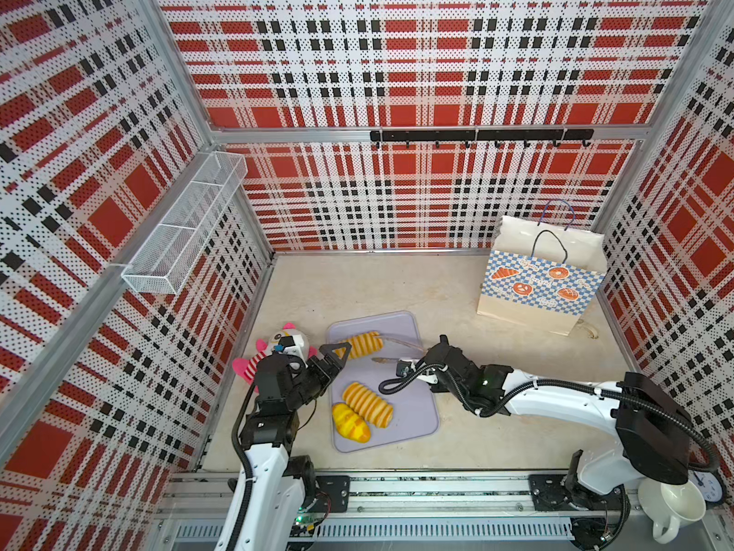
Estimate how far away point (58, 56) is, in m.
0.540
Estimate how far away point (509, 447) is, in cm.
81.6
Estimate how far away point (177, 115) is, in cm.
81.3
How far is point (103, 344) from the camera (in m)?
0.616
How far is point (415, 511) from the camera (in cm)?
73.9
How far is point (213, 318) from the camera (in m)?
0.946
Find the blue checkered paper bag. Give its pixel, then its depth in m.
(542, 273), 0.865 m
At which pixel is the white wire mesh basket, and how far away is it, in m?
(163, 265), 0.692 m
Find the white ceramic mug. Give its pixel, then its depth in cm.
(669, 533), 64.8 cm
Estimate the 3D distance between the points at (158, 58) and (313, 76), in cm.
33.2
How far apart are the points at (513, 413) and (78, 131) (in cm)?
88.2
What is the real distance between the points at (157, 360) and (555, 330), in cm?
102.8
